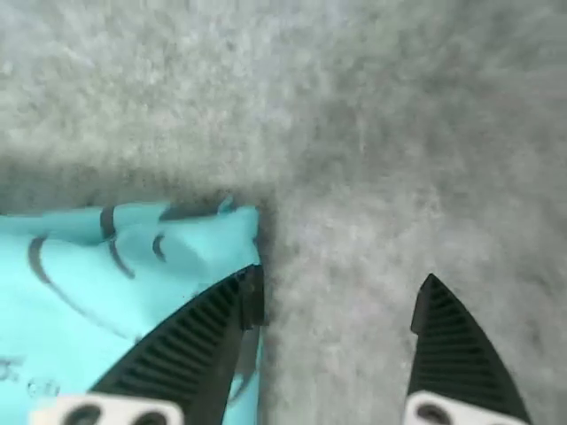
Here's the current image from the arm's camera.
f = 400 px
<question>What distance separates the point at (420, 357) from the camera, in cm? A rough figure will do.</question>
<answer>approximately 9 cm</answer>
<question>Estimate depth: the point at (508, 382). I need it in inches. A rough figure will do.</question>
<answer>approximately 3 in</answer>
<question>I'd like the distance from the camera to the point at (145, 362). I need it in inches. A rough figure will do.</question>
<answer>approximately 3 in</answer>
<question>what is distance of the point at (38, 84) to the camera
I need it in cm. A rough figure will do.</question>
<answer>approximately 13 cm</answer>
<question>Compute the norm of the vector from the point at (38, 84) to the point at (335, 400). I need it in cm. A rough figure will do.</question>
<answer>approximately 17 cm</answer>
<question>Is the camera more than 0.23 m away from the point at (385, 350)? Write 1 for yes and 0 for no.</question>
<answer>0</answer>
